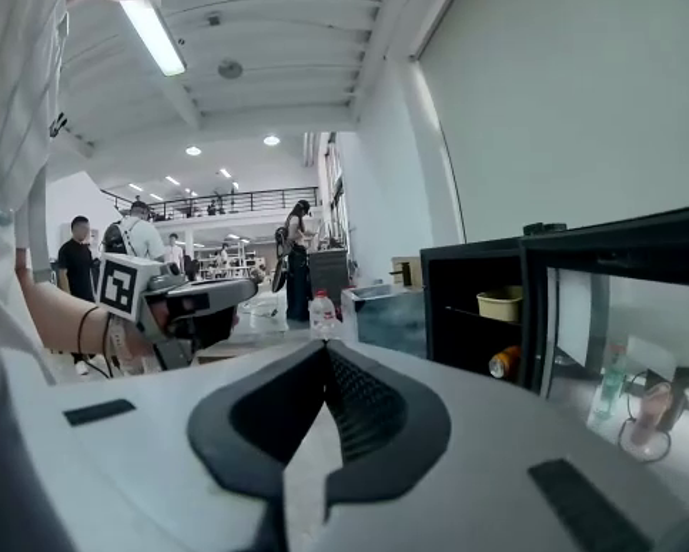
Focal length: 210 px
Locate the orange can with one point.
(504, 364)
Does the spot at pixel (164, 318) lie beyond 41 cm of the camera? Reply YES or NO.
NO
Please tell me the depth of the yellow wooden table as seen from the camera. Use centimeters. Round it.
no yellow wooden table visible
